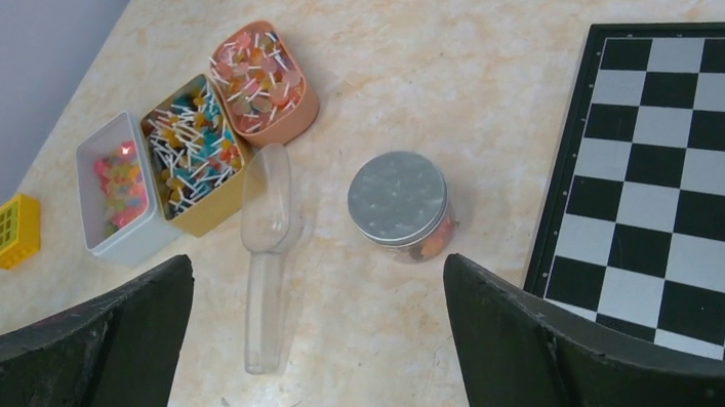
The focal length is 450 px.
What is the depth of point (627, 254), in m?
0.324
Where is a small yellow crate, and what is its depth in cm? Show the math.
Pixel: (12, 230)
Edges: (13, 198), (13, 268)
Apparent size = 268 − 198 = 70 px
Actual size ≈ 10.7 cm
Depth = focal length × actual size ÷ apparent size = 450 × 10.7 ÷ 70 = 68.8 cm
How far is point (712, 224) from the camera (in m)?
0.311
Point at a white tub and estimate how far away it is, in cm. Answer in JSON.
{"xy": [97, 244], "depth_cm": 53.2}
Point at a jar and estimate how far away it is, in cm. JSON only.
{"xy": [398, 200], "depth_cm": 36.5}
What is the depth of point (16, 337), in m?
0.079
